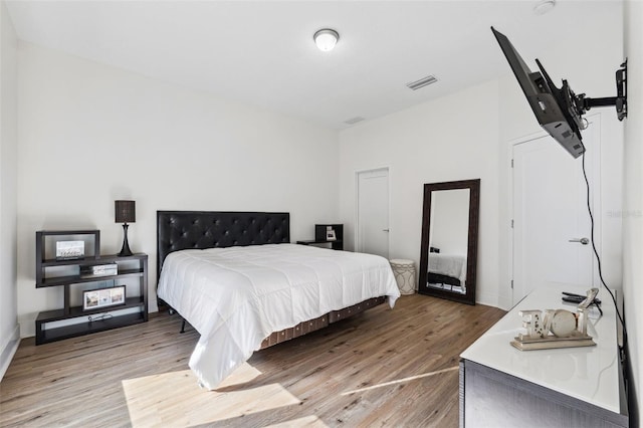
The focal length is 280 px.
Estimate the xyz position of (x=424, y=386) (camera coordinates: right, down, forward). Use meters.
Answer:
(0.70, 1.18, 1.95)

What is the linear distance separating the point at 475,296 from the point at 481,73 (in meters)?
2.79

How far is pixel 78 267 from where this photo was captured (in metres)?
2.98

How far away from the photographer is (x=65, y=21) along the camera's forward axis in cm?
251

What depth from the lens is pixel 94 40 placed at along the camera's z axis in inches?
109

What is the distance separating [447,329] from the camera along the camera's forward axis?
9.56 feet

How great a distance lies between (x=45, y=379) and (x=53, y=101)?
2.59 meters

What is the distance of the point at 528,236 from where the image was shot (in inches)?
126

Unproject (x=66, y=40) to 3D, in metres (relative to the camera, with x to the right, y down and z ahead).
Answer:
(-2.48, -1.69, 2.77)

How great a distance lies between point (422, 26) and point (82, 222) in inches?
154

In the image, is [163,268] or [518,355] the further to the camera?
[163,268]

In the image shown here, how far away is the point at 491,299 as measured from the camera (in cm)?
363

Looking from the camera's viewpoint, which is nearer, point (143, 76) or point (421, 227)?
point (143, 76)

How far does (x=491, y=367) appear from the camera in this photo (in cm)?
92

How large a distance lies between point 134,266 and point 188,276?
1.20m

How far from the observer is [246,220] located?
425cm

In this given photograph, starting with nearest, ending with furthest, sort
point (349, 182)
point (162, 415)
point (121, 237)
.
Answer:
point (162, 415), point (121, 237), point (349, 182)

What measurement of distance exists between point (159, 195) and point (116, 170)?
0.51 m

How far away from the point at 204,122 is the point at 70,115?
1399 millimetres

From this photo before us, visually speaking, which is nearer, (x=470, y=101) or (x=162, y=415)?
(x=162, y=415)

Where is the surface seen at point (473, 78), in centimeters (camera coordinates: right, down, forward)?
(190, -169, 355)

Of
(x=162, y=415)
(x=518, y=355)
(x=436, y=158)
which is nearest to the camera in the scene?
(x=518, y=355)

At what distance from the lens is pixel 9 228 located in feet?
7.95
